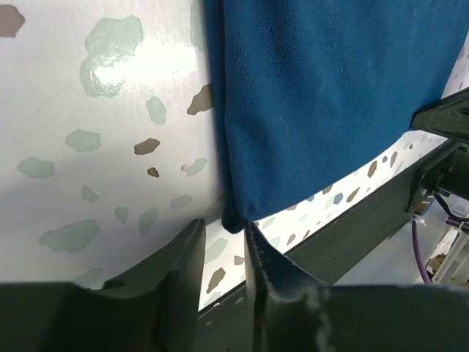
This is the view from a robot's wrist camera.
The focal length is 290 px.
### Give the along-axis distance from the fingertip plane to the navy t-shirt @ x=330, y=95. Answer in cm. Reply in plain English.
Along where the gripper points, the separation between its tips and the navy t-shirt @ x=330, y=95 is 6.1cm.

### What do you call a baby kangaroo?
A baby kangaroo is called a joey.

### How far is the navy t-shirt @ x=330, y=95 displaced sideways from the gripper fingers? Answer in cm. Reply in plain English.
In the left-right direction, the navy t-shirt @ x=330, y=95 is displaced from the claw by 6.0cm to the right.

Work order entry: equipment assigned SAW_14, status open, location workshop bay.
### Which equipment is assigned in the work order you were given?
The work order assigns SAW_14.

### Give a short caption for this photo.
Gripper at a fabric's corner

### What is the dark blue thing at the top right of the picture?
A piece of cloth

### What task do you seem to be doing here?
I seem to be handling a piece of fabric, perhaps to fold it or spread it out.

